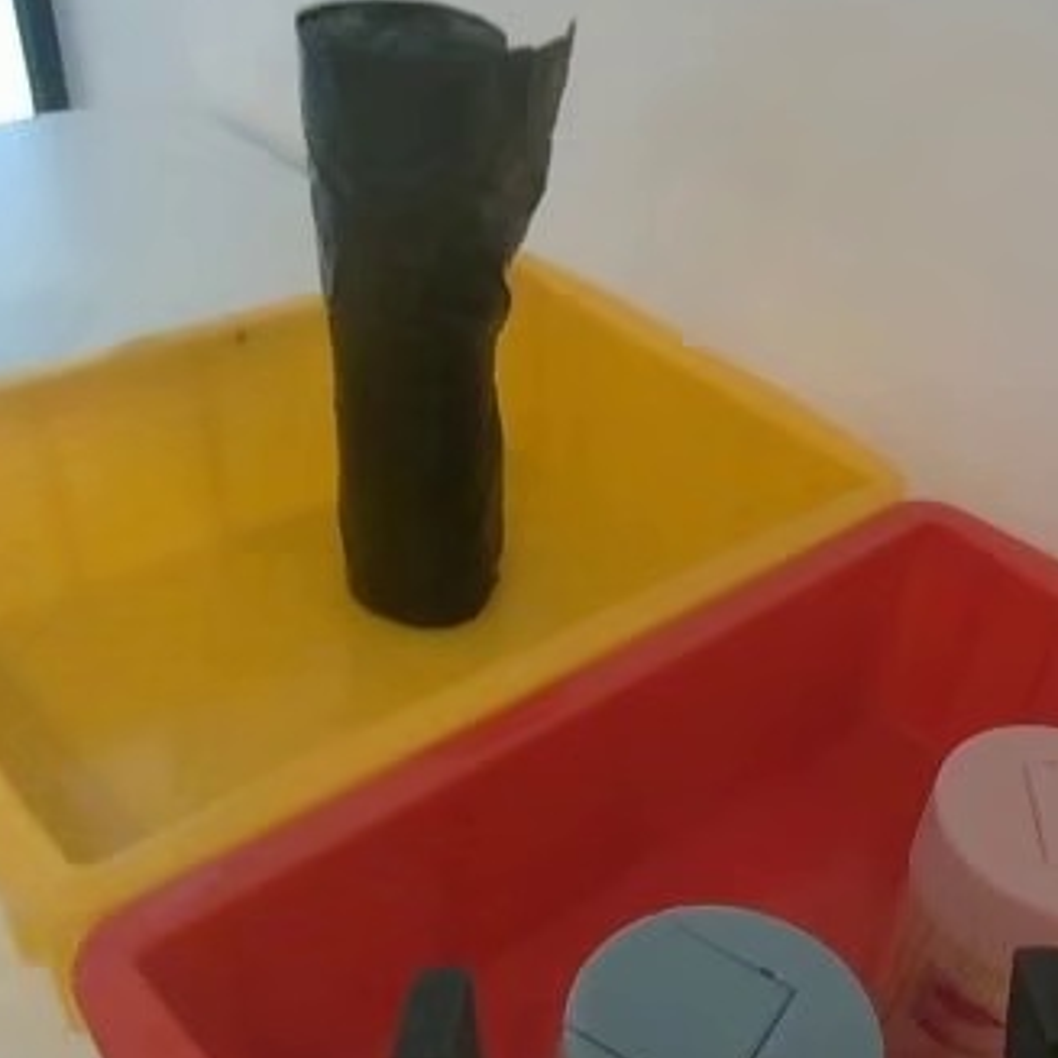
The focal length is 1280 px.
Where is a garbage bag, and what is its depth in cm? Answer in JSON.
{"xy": [428, 111], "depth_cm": 27.9}
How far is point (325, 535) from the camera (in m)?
0.41
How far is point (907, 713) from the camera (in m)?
0.37
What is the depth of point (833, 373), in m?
0.45
